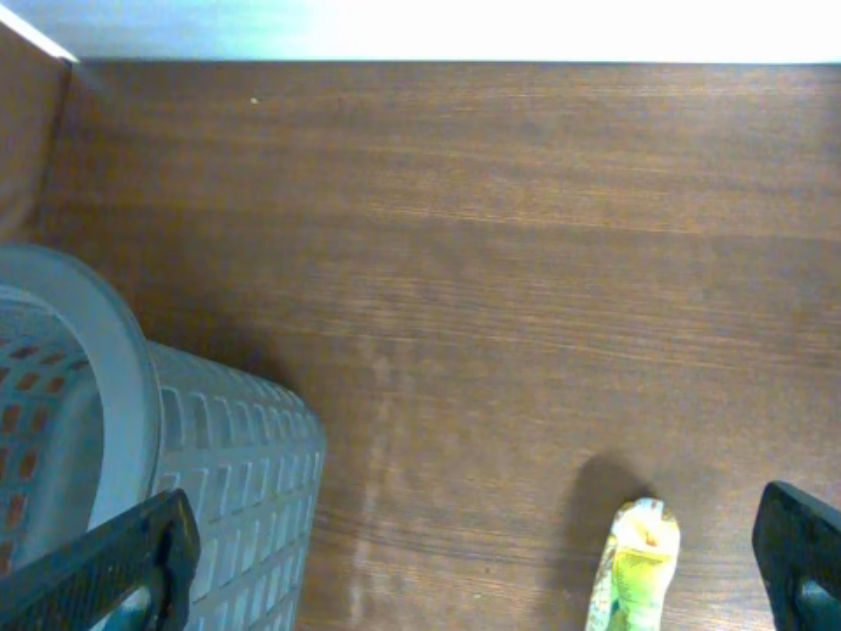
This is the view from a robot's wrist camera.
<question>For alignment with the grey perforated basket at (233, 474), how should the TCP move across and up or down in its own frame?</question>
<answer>0.128 m to the left, then 0.131 m down</answer>
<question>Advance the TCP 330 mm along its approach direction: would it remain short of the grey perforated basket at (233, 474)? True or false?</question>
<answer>false</answer>
